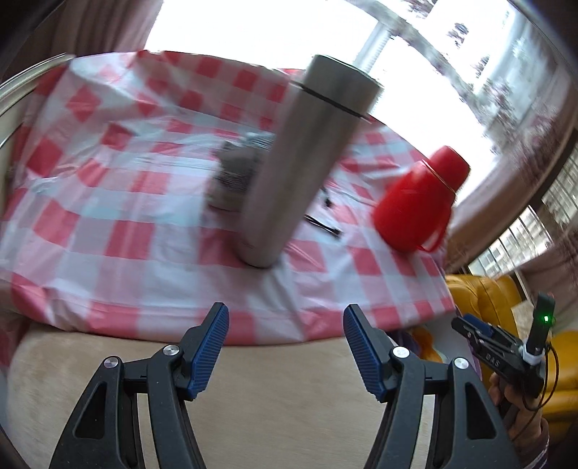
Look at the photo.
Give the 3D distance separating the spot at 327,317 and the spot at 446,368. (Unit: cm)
19.0 cm

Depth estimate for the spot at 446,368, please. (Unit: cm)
6.2 cm

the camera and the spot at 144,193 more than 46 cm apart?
No

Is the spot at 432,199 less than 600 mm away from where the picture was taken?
Yes

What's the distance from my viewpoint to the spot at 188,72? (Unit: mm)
393 mm

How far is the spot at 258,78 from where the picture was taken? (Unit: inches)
18.4 in

